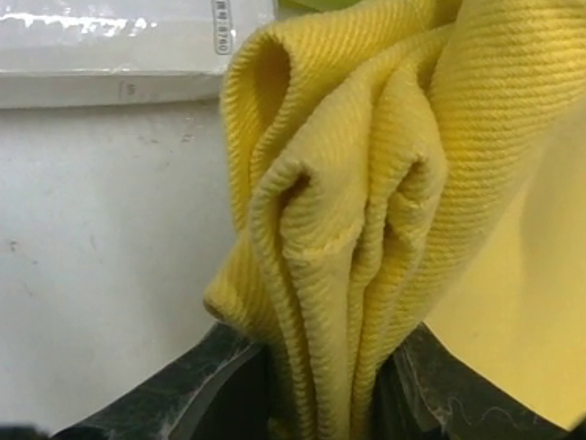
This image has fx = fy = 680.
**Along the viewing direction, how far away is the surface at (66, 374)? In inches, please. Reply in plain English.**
In camera coordinates, the surface at (66, 374) has a depth of 8.1 inches.

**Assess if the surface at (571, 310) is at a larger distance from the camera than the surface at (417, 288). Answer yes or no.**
Yes.

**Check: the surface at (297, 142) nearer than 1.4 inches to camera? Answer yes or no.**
No.

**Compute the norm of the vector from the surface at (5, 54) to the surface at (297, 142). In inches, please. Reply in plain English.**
The vector from the surface at (5, 54) to the surface at (297, 142) has a length of 4.1 inches.

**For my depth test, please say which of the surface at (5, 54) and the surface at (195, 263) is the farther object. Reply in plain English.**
Between the surface at (5, 54) and the surface at (195, 263), the one lying at greater depth is the surface at (195, 263).

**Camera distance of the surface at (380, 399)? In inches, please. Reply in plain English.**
The camera sees the surface at (380, 399) at a depth of 4.3 inches.

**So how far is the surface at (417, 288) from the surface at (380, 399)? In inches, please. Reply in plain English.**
The segment joining the surface at (417, 288) and the surface at (380, 399) has a length of 0.8 inches.

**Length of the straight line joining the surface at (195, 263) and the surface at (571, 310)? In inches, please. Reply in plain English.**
The segment joining the surface at (195, 263) and the surface at (571, 310) has a length of 5.4 inches.

